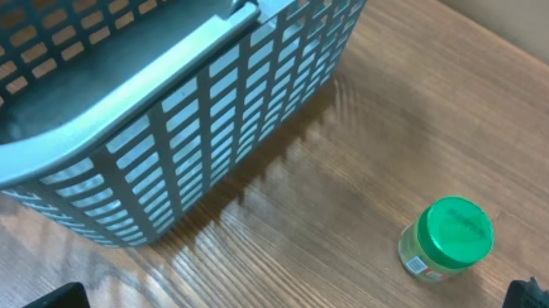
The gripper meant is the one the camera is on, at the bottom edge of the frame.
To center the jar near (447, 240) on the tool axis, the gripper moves 13.6 centimetres right and 15.9 centimetres down.
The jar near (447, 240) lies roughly 31.4 centimetres from the fingertips.
